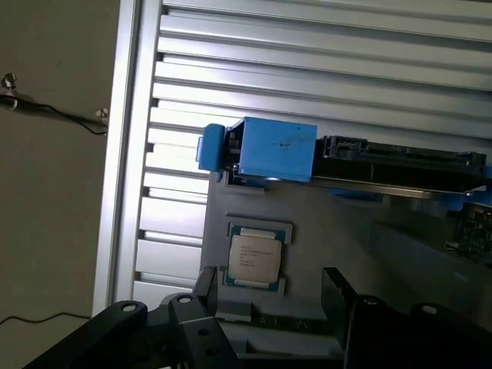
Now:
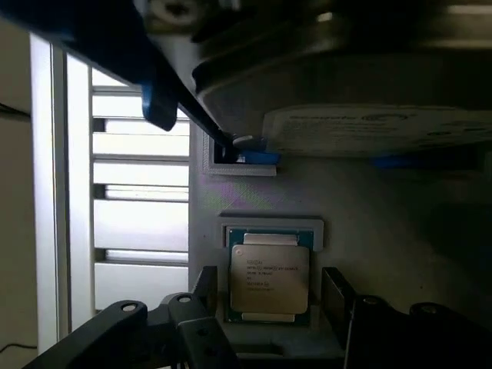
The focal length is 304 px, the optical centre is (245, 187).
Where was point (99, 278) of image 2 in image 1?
[140, 250]
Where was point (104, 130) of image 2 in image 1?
[153, 151]
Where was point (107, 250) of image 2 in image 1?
[147, 231]
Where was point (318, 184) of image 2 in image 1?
[292, 200]
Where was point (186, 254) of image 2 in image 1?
[200, 239]
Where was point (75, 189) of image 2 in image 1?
[130, 188]
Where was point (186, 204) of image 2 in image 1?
[204, 206]
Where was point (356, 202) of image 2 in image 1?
[315, 215]
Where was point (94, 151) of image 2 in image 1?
[146, 165]
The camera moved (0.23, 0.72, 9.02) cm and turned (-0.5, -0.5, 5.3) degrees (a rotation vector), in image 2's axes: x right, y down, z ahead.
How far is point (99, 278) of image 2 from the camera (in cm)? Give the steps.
In image 1: (140, 250)
Lens distortion: small
Corrected for the turn = (140, 250) rotated by (0.5, 0.5, -5.3) degrees = (149, 256)
Disparity in x = 149 − 99 = 50 px
Pixels from centre = 149 − 245 = -96 px
Depth = (focal length × move right − pixels from centre × move ahead) / disparity = (304 × 0.23 − (-96) × 9.02) / 50 = (69.92 − (-865.92)) / 50 = 935.84 / 50 = 18.7 cm
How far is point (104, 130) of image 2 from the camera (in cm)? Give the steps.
In image 1: (153, 151)
Lens distortion: small
Corrected for the turn = (153, 151) rotated by (0.5, 0.5, -5.3) degrees = (153, 157)
Disparity in x = 153 − 104 = 49 px
Pixels from centre = 153 − 245 = -92 px
Depth = (focal length × move right − pixels from centre × move ahead) / disparity = (304 × 0.23 − (-92) × 9.02) / 49 = (69.92 − (-829.84)) / 49 = 899.76 / 49 = 18.4 cm
